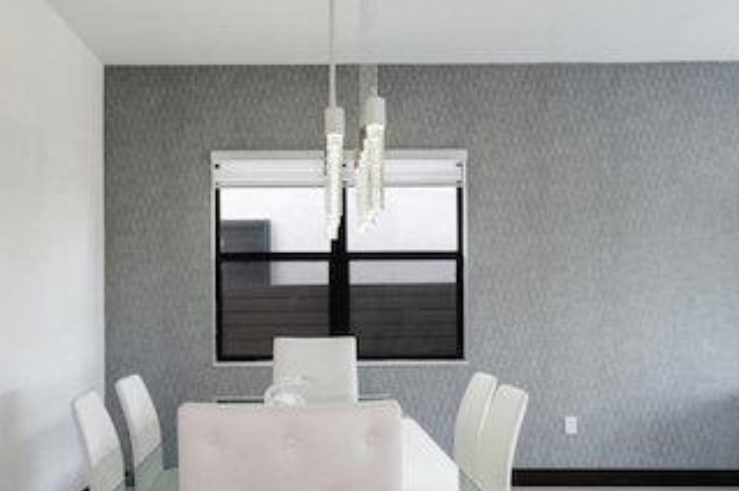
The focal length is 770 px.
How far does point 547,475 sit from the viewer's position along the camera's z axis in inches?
202

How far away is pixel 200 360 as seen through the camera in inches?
198

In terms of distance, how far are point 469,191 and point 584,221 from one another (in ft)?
2.62

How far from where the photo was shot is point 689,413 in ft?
17.2

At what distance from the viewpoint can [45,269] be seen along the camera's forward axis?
389cm

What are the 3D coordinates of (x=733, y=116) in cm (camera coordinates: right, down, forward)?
(240, -84, 541)

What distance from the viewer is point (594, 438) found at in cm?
518

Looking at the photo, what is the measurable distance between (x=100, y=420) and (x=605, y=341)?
3.61 meters

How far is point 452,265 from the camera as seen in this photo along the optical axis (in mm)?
5316

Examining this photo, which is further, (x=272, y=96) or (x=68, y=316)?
(x=272, y=96)

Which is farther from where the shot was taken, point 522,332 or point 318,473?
point 522,332

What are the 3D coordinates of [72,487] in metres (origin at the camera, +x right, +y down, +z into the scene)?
(-1.70, 1.39, 4.20)

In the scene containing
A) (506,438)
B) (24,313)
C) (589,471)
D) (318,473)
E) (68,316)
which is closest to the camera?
(318,473)

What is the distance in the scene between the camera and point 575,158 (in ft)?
17.5

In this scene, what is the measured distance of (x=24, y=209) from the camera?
11.9 ft

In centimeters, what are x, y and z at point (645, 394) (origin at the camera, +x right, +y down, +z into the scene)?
(182, 101, 522)

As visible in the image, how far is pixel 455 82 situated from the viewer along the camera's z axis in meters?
5.33

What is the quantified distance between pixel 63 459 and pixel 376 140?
8.53 feet

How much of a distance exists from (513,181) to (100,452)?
3.53 metres

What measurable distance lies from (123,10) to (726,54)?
149 inches

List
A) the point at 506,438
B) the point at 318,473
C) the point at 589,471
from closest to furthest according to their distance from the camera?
1. the point at 318,473
2. the point at 506,438
3. the point at 589,471

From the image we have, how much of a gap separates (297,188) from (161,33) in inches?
53.0

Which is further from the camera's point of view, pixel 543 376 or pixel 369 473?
pixel 543 376
